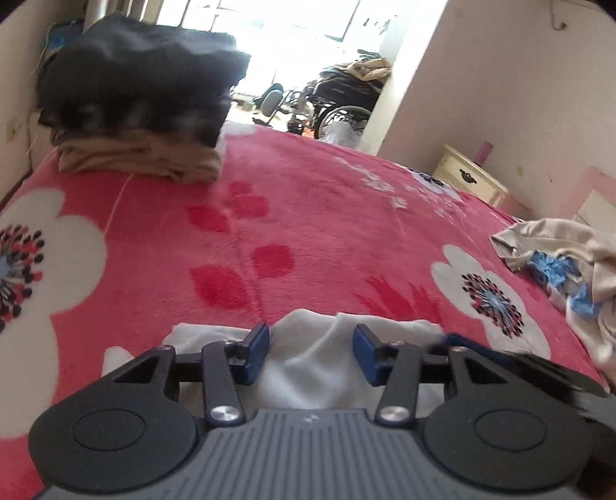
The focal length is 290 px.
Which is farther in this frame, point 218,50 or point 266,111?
point 266,111

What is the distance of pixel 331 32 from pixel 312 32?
25.0cm

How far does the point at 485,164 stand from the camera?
67.50 inches

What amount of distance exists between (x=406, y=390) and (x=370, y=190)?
46.6 centimetres

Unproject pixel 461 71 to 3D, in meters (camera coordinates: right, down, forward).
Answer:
(0.971, -1.252, 1.379)

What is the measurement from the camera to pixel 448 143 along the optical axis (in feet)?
5.58

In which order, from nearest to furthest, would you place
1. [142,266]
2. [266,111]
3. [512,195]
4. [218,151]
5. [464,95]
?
1. [142,266]
2. [218,151]
3. [512,195]
4. [464,95]
5. [266,111]

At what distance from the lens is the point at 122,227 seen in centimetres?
22.0

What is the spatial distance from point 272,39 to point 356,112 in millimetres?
1631

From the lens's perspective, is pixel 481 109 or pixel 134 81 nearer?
pixel 134 81

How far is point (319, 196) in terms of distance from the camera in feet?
1.35

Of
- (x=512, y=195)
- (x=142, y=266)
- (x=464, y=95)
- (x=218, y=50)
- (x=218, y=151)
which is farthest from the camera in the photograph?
(x=464, y=95)

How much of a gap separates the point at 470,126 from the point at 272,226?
1982mm

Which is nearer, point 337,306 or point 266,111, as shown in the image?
point 337,306

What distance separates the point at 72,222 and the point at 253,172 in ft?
0.85

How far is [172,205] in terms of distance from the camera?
0.27m

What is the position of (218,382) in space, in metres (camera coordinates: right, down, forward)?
(-0.027, 0.034, 0.074)

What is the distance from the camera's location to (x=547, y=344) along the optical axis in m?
0.34

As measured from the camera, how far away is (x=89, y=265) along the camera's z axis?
0.580ft

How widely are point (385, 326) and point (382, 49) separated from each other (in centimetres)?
276.5

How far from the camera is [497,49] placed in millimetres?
1263

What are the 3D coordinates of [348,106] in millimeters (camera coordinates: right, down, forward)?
(263, -1151, 1877)

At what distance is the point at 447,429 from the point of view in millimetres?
51
